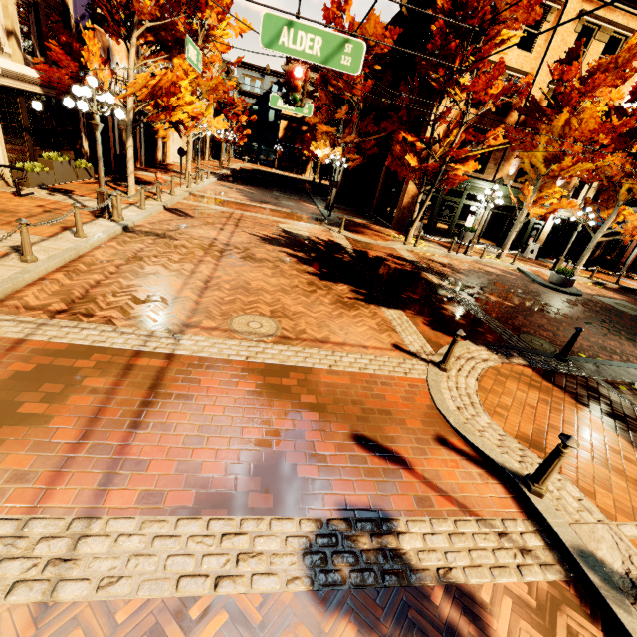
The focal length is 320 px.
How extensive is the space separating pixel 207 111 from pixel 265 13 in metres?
17.4

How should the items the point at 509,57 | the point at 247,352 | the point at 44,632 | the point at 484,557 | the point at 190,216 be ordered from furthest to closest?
the point at 509,57 → the point at 190,216 → the point at 247,352 → the point at 484,557 → the point at 44,632

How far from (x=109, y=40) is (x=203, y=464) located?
2229 cm

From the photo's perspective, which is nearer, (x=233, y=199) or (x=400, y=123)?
(x=400, y=123)

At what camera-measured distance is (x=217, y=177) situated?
2558cm

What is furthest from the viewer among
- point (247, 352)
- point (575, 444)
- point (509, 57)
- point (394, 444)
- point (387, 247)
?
point (509, 57)

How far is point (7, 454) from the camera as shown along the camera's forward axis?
3.12 meters

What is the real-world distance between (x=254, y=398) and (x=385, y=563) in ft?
8.07

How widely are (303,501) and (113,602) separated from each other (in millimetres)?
1670

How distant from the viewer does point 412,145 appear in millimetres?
20484

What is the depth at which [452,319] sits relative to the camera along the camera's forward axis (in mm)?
8812

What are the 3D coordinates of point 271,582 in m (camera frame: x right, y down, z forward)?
(-0.39, 2.19, 2.64)

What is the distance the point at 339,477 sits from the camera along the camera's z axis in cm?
366

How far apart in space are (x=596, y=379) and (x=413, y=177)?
39.8ft

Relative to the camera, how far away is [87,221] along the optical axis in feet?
31.1

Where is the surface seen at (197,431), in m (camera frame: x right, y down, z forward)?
(-1.45, 1.35, 3.81)

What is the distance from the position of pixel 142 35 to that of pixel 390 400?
15810 millimetres

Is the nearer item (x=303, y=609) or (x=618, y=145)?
(x=303, y=609)

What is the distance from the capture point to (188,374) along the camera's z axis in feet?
15.3

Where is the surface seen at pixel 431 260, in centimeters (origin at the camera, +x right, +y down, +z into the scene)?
(541, -279, 1525)

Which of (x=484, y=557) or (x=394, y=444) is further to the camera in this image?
(x=394, y=444)

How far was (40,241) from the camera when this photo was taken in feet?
24.4

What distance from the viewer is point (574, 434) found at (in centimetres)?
512
